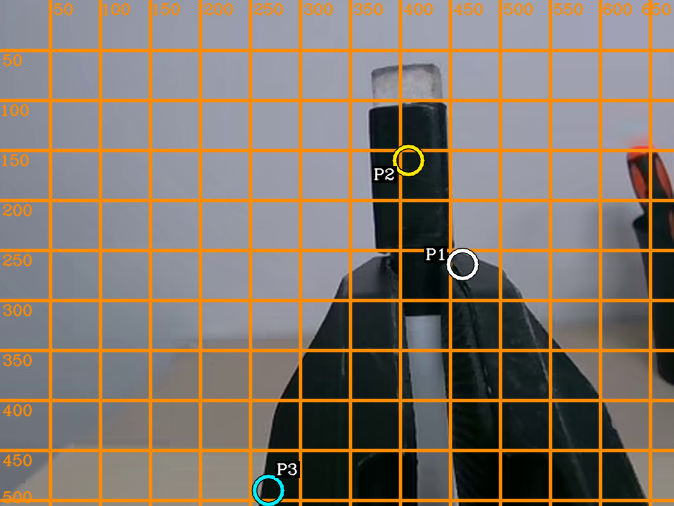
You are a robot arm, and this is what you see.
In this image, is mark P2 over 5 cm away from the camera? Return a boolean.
True
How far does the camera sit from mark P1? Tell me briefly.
The camera is 9.5 cm from mark P1.
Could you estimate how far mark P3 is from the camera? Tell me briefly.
The camera is 6.0 cm from mark P3.
